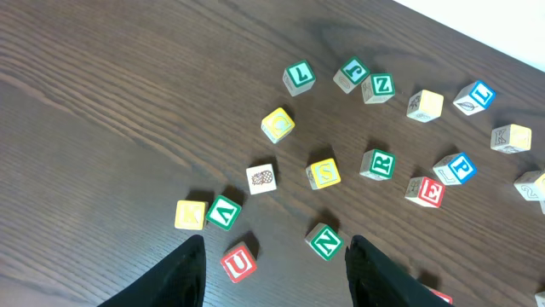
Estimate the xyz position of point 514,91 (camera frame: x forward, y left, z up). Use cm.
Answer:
(40.7, -35.7, 9.2)

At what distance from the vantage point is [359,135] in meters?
0.372

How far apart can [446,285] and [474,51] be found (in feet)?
1.106

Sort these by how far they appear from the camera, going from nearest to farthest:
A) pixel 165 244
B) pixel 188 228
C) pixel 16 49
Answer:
pixel 188 228 < pixel 165 244 < pixel 16 49

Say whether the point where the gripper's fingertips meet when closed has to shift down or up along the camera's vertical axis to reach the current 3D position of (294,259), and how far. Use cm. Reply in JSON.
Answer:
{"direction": "down", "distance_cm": 9.5}

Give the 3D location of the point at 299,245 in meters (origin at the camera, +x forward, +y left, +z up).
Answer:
(0.340, -0.030, -0.112)

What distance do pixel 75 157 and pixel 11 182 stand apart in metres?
0.074

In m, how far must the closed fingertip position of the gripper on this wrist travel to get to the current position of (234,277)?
0.231

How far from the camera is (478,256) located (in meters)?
0.360

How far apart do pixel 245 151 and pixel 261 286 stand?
0.165 meters

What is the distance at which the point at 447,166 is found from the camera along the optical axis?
0.345 meters

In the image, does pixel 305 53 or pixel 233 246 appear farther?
pixel 305 53

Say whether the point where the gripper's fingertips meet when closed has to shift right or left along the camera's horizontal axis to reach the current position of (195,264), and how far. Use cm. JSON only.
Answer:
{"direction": "left", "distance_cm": 2.4}

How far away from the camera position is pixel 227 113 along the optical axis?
14.16 inches

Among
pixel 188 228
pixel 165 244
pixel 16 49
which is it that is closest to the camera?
pixel 188 228

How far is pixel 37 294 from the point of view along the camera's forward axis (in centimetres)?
30.4

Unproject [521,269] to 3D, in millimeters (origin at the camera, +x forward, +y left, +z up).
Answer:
(362, -326, -152)

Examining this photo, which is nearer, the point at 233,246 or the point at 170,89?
the point at 233,246

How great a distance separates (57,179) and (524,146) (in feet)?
1.931

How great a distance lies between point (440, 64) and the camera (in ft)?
1.320

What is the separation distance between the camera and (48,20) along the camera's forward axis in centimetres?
35.9

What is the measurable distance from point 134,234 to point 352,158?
285 millimetres

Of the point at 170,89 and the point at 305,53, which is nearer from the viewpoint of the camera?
the point at 170,89

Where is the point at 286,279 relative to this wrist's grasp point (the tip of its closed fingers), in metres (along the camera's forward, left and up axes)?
(0.237, -0.015, -0.117)

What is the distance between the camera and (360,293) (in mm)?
84

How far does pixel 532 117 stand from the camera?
0.402 meters

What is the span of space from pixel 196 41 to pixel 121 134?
156mm
